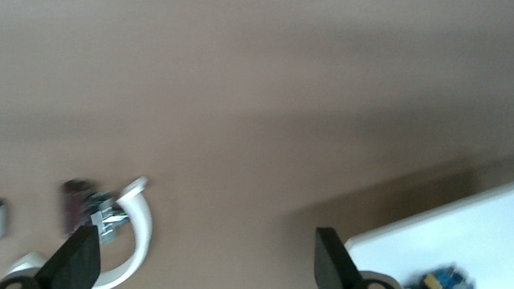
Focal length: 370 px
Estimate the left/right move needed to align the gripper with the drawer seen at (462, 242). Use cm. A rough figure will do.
right: 26 cm
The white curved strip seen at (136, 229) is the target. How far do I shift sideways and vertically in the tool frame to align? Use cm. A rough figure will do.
left: 10 cm, down: 11 cm
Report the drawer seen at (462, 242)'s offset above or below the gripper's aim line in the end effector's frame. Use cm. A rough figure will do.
down: 10 cm
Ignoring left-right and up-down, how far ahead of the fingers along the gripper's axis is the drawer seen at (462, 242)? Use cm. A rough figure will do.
approx. 21 cm
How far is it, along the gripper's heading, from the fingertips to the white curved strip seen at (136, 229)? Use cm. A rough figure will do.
approx. 27 cm
